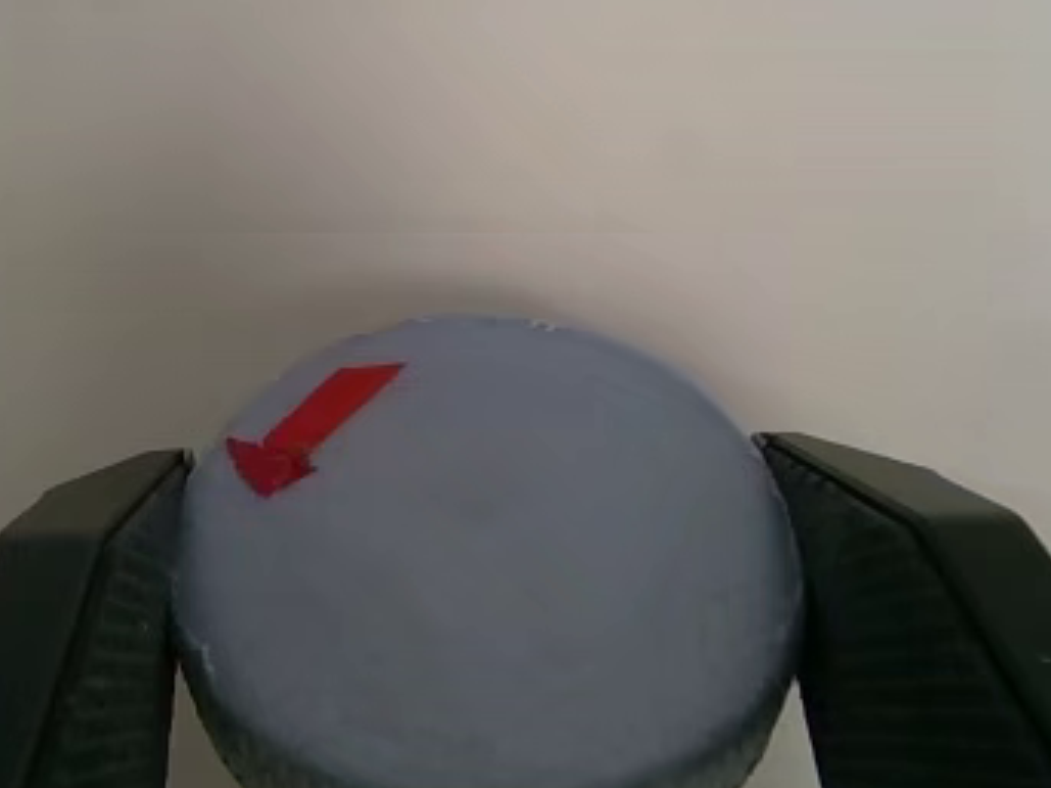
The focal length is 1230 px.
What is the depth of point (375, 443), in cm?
9.3
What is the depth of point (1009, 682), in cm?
6.3
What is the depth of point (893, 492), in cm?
8.0
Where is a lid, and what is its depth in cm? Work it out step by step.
Position in the image: (485, 596)
Endpoints: (172, 589), (800, 613)
Size in the image = √((800 − 172)² + (613 − 589)²) = 628 px
Physical size ≈ 4.4 cm
Depth = focal length × physical size ÷ size in the image = 1230 × 4.4 ÷ 628 = 8.6 cm
